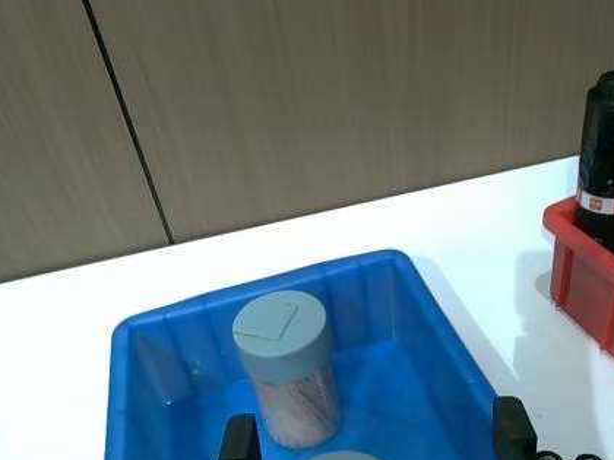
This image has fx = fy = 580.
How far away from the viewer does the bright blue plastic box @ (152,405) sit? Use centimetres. The depth is 32.7 centimetres.
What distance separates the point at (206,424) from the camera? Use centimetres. About 34.8 centimetres from the camera.
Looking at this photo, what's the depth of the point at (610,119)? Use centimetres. It's about 29.9 centimetres away.
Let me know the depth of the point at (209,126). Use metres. Roughly 0.482 metres from the viewpoint.
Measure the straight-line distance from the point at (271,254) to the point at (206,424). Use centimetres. roughly 18.0 centimetres
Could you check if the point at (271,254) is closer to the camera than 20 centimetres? no
